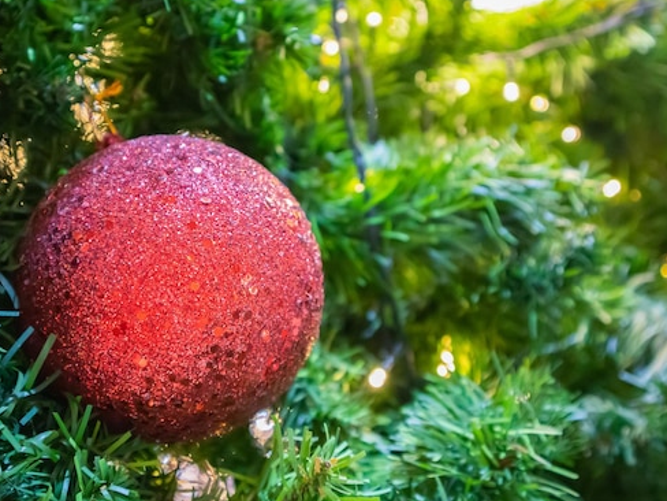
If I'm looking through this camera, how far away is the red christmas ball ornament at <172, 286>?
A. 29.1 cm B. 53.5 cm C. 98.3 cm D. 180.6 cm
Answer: A
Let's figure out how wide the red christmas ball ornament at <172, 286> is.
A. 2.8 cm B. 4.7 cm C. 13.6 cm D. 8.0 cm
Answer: D
